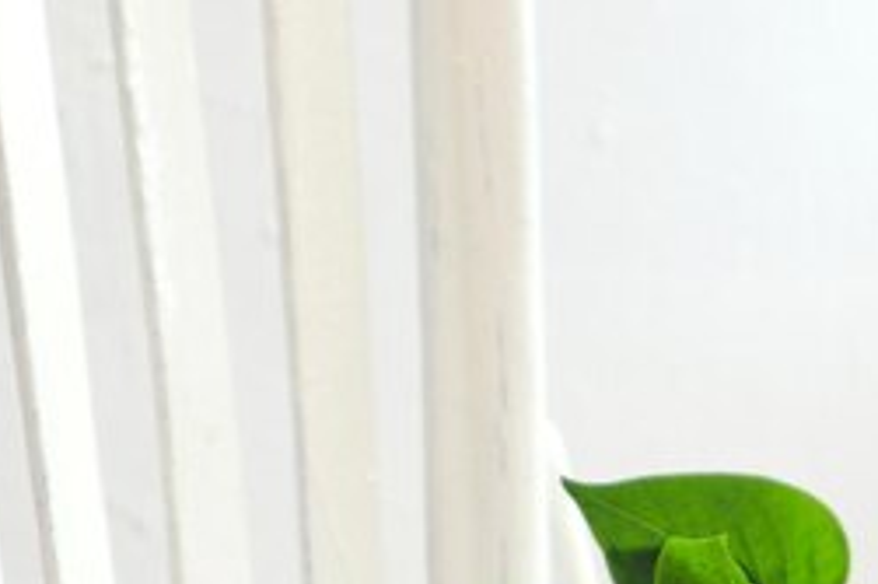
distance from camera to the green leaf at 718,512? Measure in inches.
Approximately 35.5 inches.
